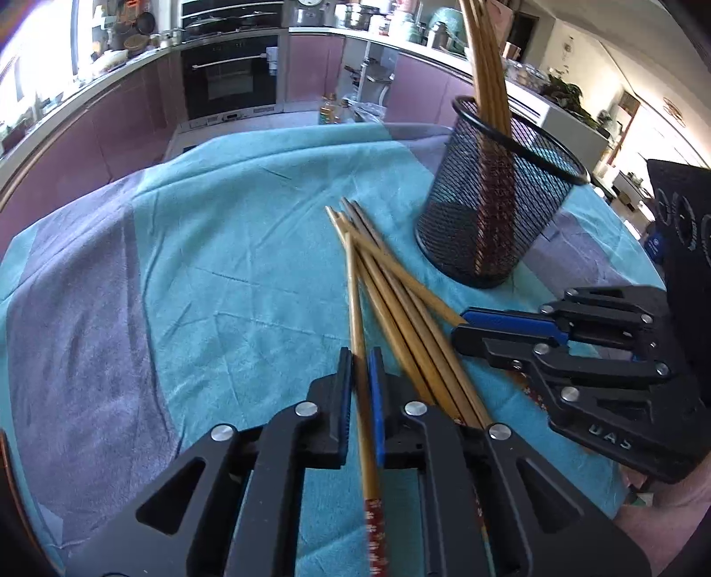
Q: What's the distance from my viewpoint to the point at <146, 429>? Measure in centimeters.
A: Approx. 8.9 centimeters.
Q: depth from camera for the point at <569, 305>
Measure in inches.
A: Approx. 4.6 inches.
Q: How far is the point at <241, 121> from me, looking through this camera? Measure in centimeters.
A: Approx. 176.1 centimeters.
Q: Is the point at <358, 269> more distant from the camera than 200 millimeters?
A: No.
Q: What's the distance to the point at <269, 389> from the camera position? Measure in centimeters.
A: Approx. 11.5 centimeters.
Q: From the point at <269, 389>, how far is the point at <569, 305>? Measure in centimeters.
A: Approx. 16.0 centimeters.
